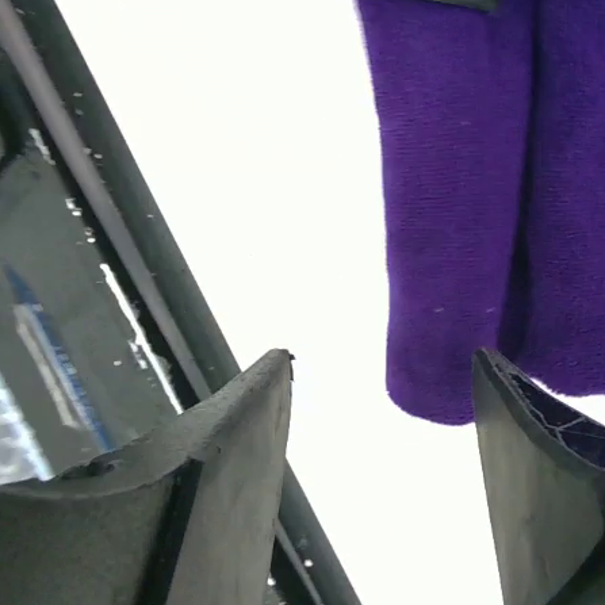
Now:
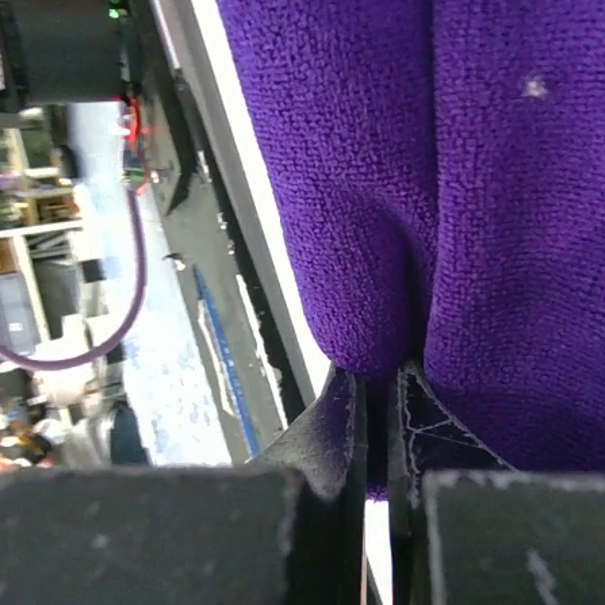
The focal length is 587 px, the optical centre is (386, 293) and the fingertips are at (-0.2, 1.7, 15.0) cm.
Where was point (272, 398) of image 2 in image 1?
[159, 388]
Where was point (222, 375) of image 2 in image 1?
[59, 387]
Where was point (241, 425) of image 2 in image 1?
[95, 435]
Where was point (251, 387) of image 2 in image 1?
[110, 389]
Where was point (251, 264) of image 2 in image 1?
[114, 254]
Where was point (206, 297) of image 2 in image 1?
[30, 300]
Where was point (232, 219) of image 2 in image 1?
[85, 206]
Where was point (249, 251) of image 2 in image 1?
[112, 240]
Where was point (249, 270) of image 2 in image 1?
[114, 259]
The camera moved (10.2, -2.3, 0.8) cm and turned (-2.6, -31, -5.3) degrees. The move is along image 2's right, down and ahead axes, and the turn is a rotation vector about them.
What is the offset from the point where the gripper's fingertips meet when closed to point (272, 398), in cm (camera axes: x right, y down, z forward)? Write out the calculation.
In image 1: (159, 388)
Lens distortion: small
Corrected for the turn = (159, 388) rotated by (2.6, 31, 5.3) degrees = (482, 350)
Shift in x = 482 − 272 = 210 px
Pixels from centre = 482 − 386 = 96 px
Depth = (focal length × move right − pixels from centre × move ahead) / shift = (587 × 10.2 − 96 × 0.8) / 210 = (5987.4 − 76.8) / 210 = 5910.6 / 210 = 28.1 cm
Right of the camera = (x − centre x) × depth / focal length = (272 − 386) × 28.1 / 587 = -5.5 cm
Down from the camera = (y − centre y) × depth / focal length = (398 − 293) × 28.1 / 587 = 5.0 cm
From the fingertips = (right, down, depth) − fingertips = (-5.5, 5.0, 28.1) − (-0.2, 1.7, 15.0) = (-5.3, 3.3, 13.1) cm
Between the fingers? no
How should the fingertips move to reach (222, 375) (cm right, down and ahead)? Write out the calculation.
In image 1: (59, 387)
Lens distortion: small
Corrected for the turn = (59, 387) rotated by (2.6, 31, 5.3) degrees = (401, 336)
Shift in x = 401 − 222 = 179 px
Pixels from centre = 401 − 386 = 15 px
Depth = (focal length × move right − pixels from centre × move ahead) / shift = (587 × 10.2 − 15 × 0.8) / 179 = (5987.4 − 12) / 179 = 5975.4 / 179 = 33.4 cm
Right of the camera = (x − centre x) × depth / focal length = (222 − 386) × 33.4 / 587 = -9.3 cm
Down from the camera = (y − centre y) × depth / focal length = (375 − 293) × 33.4 / 587 = 4.7 cm
From the fingertips = (right, down, depth) − fingertips = (-9.3, 4.7, 33.4) − (-0.2, 1.7, 15.0) = (-9.1, 3.0, 18.4) cm
Between the fingers? no
